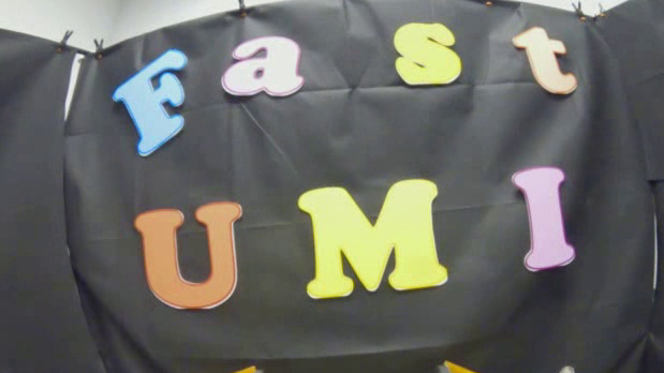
(1) How far into the scene is the point at <245, 181>, counting from the camera?
Solution: Its depth is about 86.8 cm.
(2) Report the depth value at the point at <113, 277>.
Solution: 79.3 cm from the camera.
(3) What depth would a depth sensor at the camera report for the point at <594, 318>?
Solution: 70.3 cm.
(4) If I'm looking through this camera, how far away is the point at <511, 287>?
Solution: Depth: 73.9 cm.
(5) Distance of the point at <306, 195> from the lens?
Solution: 85.4 cm from the camera.
(6) Depth estimate for the point at <400, 194>, please.
Solution: It's roughly 84.5 cm from the lens.
(7) From where this photo was taken, how far away is the point at <126, 256>?
Solution: The point at <126, 256> sits about 81.8 cm away.
